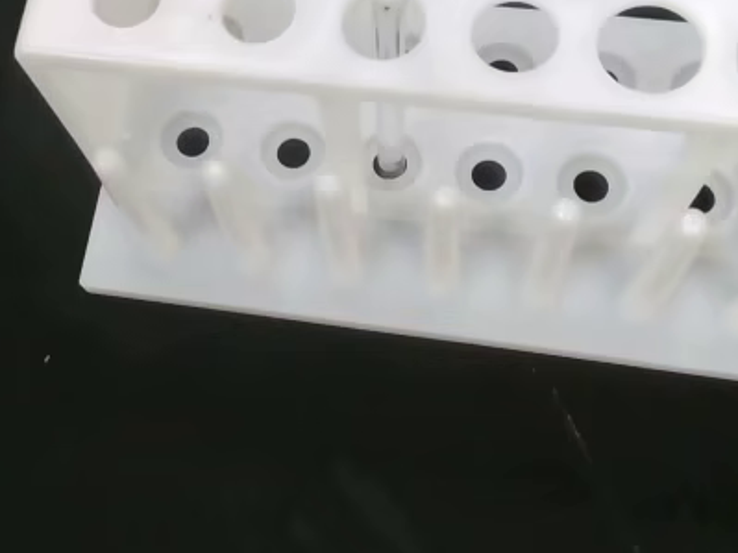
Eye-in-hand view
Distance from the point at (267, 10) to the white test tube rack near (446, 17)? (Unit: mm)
41
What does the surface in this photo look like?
It is a dark, nearly black surface with a few light marks on it.
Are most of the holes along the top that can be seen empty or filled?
Mostly empty
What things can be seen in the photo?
There is a white plastic rack with round holes and pegs, and a thin clear rod or tube standing in it.
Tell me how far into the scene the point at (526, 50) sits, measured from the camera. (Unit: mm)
335
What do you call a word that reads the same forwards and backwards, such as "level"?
A word that reads the same in both directions is called a palindrome.
